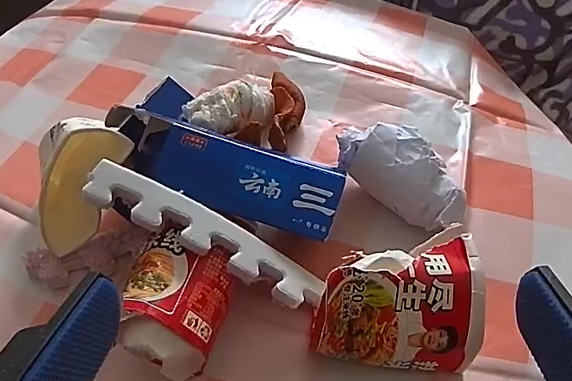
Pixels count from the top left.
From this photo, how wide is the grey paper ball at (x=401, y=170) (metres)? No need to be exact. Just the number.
0.05

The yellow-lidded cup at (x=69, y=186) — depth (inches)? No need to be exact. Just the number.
10

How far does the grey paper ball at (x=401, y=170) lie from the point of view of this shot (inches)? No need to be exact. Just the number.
12

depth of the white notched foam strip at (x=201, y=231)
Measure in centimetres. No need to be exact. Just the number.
24

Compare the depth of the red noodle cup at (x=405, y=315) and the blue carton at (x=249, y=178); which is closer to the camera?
red noodle cup

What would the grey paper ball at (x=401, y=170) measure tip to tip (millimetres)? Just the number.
93

